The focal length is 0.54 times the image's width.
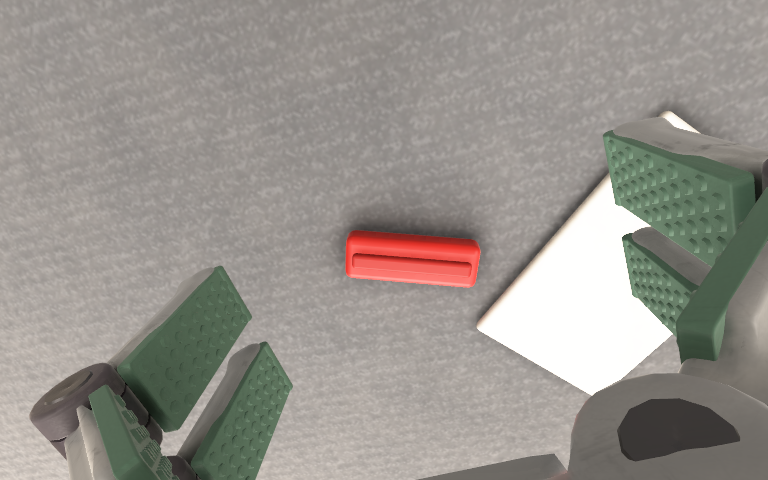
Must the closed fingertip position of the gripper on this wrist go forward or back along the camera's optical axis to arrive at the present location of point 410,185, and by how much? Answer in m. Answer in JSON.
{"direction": "forward", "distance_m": 0.084}

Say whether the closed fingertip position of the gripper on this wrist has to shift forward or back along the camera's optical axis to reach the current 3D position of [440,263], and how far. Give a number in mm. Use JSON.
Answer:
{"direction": "forward", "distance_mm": 81}

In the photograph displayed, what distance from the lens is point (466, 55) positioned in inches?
7.33

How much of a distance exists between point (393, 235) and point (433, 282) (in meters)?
0.032

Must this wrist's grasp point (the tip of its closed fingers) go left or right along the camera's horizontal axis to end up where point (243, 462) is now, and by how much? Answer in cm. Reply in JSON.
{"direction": "left", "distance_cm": 4.9}

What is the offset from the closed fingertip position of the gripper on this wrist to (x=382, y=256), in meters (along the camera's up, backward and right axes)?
(0.003, -0.083, -0.013)

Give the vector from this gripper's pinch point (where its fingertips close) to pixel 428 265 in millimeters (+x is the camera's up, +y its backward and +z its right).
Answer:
(-1, -82, 10)

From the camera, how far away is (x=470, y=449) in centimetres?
28.2

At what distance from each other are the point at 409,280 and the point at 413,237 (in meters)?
0.022

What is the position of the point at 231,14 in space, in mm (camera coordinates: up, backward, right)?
(99, -186, -67)

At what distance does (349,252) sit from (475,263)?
6.3 cm

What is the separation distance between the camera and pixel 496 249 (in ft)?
0.730

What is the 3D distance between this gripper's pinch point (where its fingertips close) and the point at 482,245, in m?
0.102

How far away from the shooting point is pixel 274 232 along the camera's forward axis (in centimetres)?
22.7

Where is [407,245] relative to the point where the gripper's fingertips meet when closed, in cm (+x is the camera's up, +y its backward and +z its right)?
(0.9, -8.2, 0.0)

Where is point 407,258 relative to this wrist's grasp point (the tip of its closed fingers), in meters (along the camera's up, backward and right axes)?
(0.002, -0.083, 0.000)

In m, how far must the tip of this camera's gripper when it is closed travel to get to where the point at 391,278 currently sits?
0.091

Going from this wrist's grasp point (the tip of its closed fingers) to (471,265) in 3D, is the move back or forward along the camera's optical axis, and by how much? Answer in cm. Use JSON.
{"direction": "forward", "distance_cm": 8.2}

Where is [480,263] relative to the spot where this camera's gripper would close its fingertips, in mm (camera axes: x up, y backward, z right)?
(-1, -98, 40)

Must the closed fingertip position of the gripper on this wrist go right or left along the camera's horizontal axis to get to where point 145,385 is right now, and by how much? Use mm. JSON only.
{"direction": "left", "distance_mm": 63}
